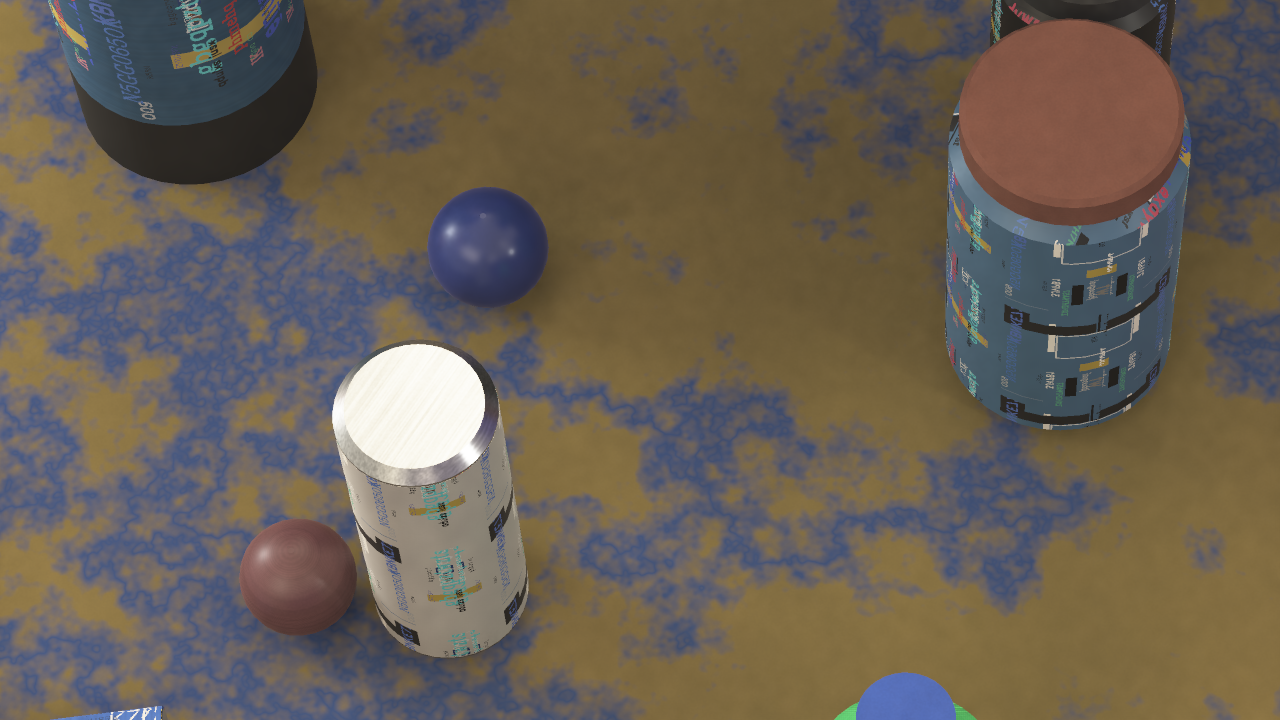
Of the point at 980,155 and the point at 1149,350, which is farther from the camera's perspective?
the point at 1149,350

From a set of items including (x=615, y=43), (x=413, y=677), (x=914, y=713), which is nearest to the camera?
(x=914, y=713)

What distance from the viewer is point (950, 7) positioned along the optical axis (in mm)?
1582

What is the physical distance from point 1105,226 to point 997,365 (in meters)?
0.10

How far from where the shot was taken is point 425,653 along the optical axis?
1.46 metres

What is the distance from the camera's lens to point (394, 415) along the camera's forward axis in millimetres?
1356

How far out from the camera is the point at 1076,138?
137.4 centimetres

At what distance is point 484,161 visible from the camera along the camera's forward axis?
156.0cm

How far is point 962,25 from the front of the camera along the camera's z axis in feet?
5.18

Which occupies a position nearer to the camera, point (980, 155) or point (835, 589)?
point (980, 155)

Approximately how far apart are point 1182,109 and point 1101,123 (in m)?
0.03

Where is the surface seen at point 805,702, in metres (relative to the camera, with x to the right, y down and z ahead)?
(0.056, 0.115, 1.447)

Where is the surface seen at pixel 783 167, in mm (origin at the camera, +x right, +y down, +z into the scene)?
(52, -70, 1552)

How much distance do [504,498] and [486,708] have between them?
0.09 m

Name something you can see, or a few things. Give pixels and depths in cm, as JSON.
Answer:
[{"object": "ball", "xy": [298, 577], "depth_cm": 143.8}, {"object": "can", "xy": [432, 497], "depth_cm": 135.6}]

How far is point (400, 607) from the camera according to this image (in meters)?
1.43

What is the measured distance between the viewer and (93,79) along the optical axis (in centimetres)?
151.9

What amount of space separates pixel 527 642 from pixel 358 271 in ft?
0.53
